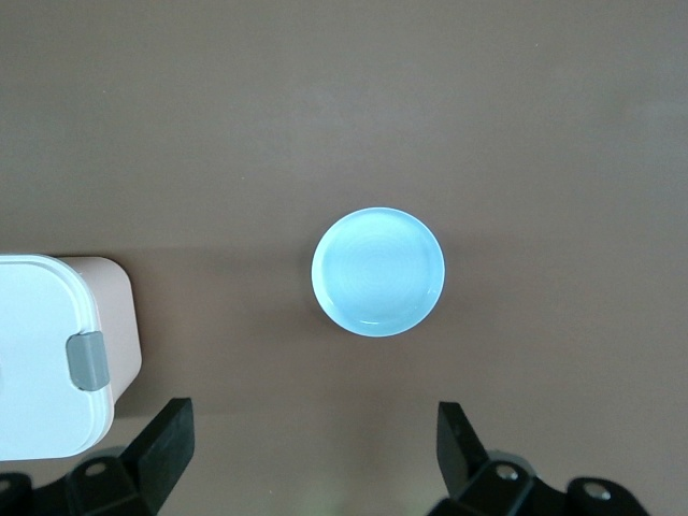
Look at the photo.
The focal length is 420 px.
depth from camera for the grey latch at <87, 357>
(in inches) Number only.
17.6
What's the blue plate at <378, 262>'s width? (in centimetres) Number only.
18.3
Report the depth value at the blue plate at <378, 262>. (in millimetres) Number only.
585
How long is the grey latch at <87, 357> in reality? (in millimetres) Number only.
64
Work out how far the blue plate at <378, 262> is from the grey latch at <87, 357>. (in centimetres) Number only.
36.9
